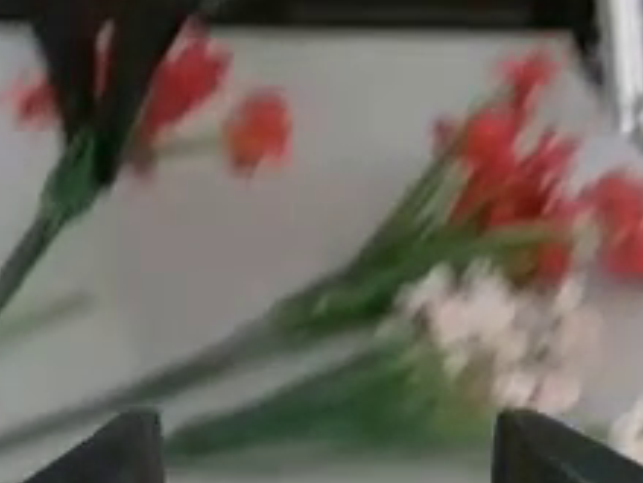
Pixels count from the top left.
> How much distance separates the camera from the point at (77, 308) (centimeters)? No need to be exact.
About 41 cm from the camera.
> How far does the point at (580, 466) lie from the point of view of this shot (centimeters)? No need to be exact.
9 cm.
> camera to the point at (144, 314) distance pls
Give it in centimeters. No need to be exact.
Approximately 42 cm.
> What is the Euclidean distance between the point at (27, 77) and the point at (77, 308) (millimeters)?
Roughly 210 mm in a straight line.
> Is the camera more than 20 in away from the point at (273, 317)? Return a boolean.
False
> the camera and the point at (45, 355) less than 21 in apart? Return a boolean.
True
